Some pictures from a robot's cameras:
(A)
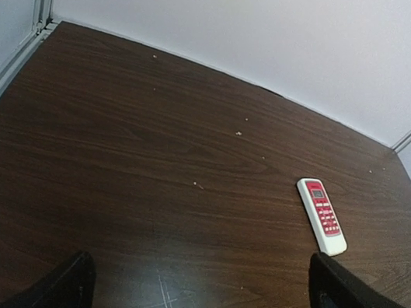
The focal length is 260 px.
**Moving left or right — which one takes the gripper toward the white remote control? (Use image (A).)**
Right

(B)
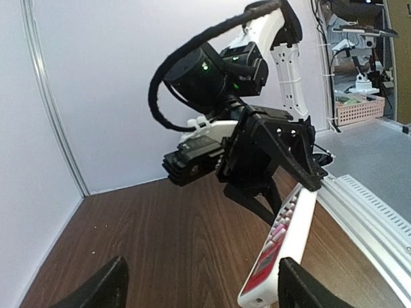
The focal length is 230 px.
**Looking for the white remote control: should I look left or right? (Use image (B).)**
Right

